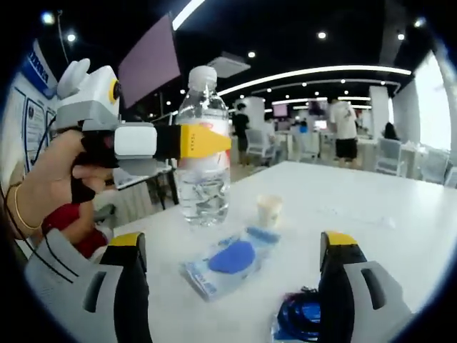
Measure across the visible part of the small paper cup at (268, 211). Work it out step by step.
True span ≈ 5.9 cm
Edges: (258, 211), (280, 211)
Span in pixels = 280 - 258 = 22 px
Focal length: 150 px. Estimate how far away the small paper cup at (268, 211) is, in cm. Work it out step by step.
Depth = focal length × true span / span in pixels = 150 × 5.9 / 22 = 40.2 cm
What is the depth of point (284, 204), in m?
0.517
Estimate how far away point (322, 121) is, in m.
2.717
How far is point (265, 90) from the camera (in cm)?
482.2
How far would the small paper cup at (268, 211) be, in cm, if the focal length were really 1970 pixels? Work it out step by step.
Depth = focal length × true span / span in pixels = 1970 × 5.9 / 22 = 528.3 cm
